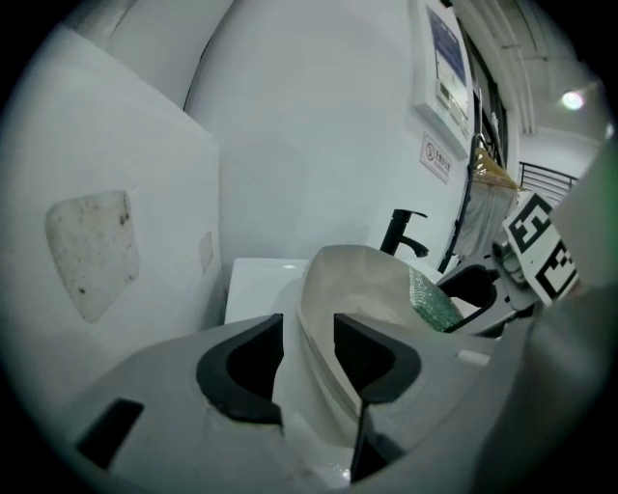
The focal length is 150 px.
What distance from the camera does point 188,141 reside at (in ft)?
0.38

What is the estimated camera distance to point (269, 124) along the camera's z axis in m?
0.24

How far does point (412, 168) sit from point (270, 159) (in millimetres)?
442

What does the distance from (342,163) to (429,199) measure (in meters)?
0.41

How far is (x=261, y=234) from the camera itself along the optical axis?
32.7cm

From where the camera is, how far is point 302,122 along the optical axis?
0.26m

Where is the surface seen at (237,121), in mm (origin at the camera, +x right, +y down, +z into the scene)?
(-145, -246, 221)

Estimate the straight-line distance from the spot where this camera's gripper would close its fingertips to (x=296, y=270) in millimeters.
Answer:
206

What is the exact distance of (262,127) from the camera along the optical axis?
0.794 feet

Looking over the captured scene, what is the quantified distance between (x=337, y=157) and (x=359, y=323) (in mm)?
348

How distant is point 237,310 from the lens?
0.20 meters

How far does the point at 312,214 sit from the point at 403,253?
0.41 m

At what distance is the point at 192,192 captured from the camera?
157 mm

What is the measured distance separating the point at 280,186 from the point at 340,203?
154 mm

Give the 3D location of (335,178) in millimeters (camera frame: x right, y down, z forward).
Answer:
(62, -159, 333)

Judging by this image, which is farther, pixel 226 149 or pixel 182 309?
pixel 226 149

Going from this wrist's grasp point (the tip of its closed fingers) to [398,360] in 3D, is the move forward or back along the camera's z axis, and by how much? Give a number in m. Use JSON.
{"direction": "back", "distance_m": 0.062}

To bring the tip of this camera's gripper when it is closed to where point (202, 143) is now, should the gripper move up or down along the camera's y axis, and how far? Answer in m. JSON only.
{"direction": "up", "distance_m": 0.197}

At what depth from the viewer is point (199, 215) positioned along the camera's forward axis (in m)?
0.19

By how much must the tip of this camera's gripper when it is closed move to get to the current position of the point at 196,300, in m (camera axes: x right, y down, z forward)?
(-0.179, 0.031, 0.069)

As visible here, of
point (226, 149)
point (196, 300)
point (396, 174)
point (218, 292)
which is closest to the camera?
point (196, 300)

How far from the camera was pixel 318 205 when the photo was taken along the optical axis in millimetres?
344

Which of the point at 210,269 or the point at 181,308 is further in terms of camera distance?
the point at 210,269

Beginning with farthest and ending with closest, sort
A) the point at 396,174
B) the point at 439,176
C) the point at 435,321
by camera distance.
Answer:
1. the point at 439,176
2. the point at 396,174
3. the point at 435,321

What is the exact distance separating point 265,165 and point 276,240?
171 mm

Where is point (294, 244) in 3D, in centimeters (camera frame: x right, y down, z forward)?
(-3.7, 0.1, 36.1)

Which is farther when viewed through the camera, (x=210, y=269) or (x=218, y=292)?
(x=218, y=292)
